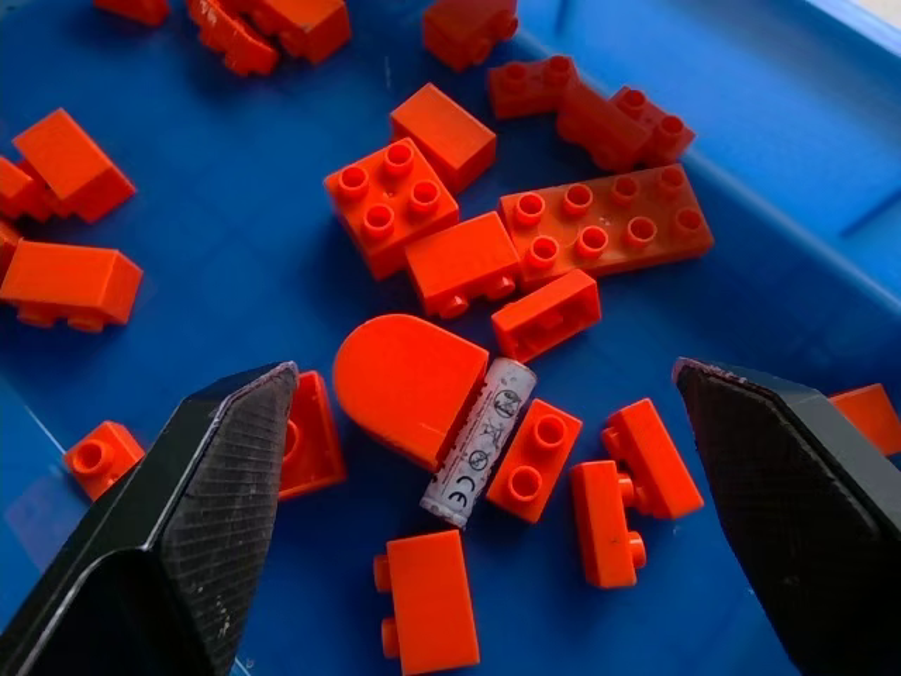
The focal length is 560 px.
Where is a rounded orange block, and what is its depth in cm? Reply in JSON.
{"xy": [408, 376], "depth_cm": 13.5}
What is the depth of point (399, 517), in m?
0.15
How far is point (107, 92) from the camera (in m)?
0.20
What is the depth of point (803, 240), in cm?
17.0
